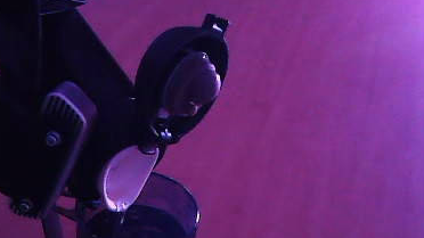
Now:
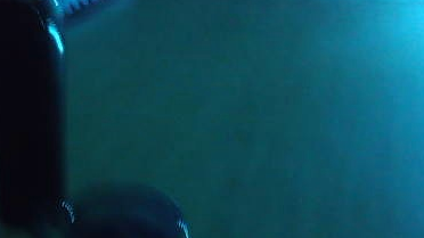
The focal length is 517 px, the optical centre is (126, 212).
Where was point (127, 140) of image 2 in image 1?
hidden
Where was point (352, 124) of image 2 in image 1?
[377, 98]
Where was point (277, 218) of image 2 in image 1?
[293, 199]
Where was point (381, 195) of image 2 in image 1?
[402, 177]
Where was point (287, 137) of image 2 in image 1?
[308, 111]
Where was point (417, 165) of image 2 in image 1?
out of view
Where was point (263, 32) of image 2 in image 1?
out of view
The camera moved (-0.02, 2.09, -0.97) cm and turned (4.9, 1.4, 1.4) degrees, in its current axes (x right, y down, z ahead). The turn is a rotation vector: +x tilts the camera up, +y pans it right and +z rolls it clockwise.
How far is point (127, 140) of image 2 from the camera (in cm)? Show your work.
Match in image 1: hidden, so can't triangulate
Estimated depth ≈ 60.9 cm
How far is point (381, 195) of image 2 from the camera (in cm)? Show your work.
Match in image 1: (402, 177)
Lens distortion: small
Without the rotation = (402, 177) rotated by (-4.9, -1.4, -1.4) degrees = (385, 215)
Parallax in y = 215 − 195 = 20 px
Pixels from centre = 215 − 212 = 3 px
Depth = (focal length × move down − pixels from centre × move ahead) / parallax = (517 × 2.09 − 3 × (-0.97)) / 20 = (1080.53 − (-2.91)) / 20 = 1083.44 / 20 = 54.2 cm
